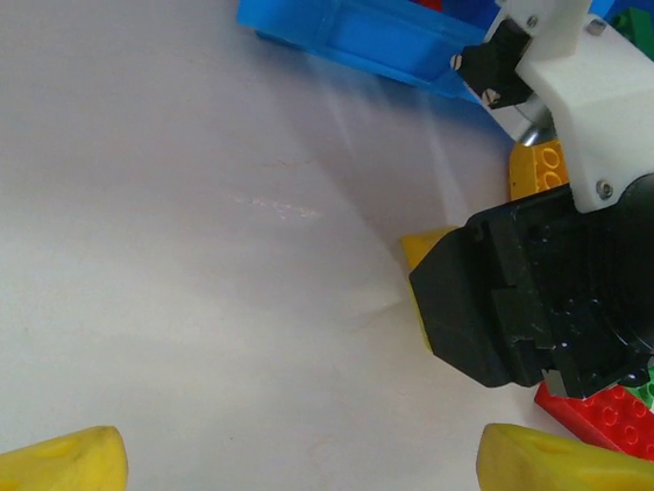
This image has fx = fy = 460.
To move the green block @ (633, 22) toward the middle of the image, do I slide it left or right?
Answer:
Left.
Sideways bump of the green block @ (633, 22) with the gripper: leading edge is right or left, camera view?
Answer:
Right.
